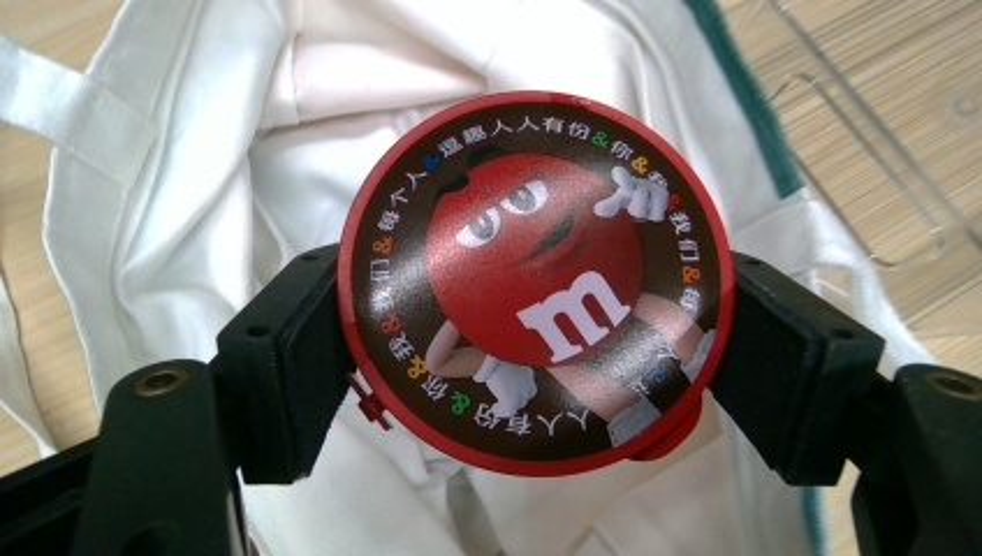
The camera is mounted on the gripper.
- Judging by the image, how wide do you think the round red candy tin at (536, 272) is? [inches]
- Around 2.7 in.
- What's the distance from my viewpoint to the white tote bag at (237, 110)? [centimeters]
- Around 19.9 cm.
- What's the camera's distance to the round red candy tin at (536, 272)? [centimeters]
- Around 8.7 cm.
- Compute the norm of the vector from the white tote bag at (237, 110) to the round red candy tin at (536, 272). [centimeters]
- Around 17.0 cm.
